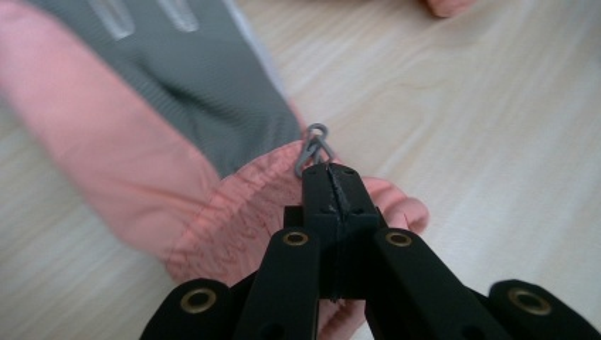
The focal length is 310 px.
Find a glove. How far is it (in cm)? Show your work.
Position in the image: (138, 88)
Edge pixels: (40, 142), (302, 142)
Apparent size = 302 - 40 = 262 px
Actual size ≈ 12.0 cm
Depth = focal length × actual size / apparent size = 310 × 12.0 / 262 = 14.2 cm
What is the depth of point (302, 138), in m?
0.160
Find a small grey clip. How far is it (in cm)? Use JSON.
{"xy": [122, 21], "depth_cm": 16.1}
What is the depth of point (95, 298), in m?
0.131
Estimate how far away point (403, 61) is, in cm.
18.2
